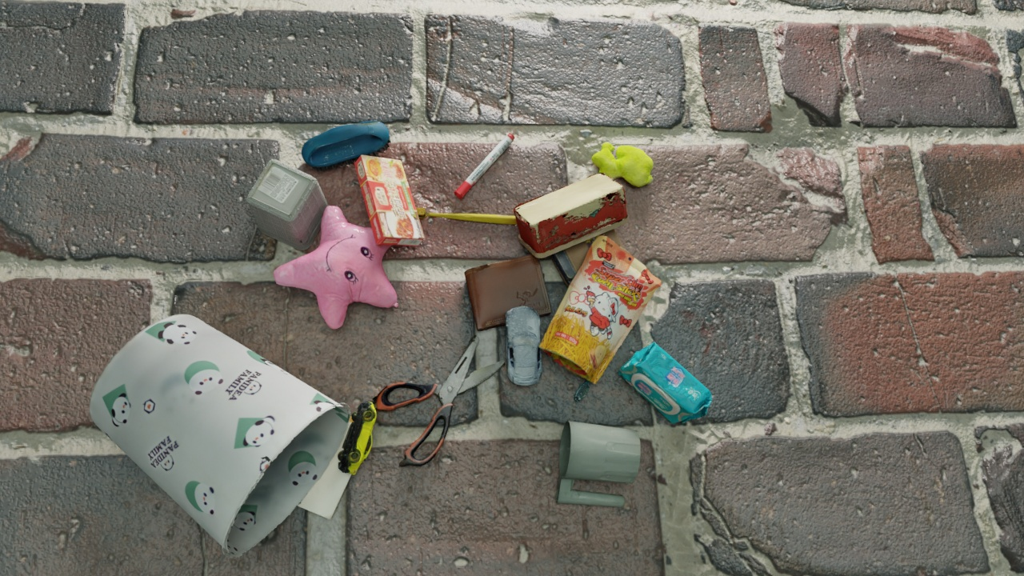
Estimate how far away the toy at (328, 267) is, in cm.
111.6
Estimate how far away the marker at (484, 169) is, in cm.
121.8
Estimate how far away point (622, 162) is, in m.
1.22
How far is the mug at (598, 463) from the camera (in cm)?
107.1
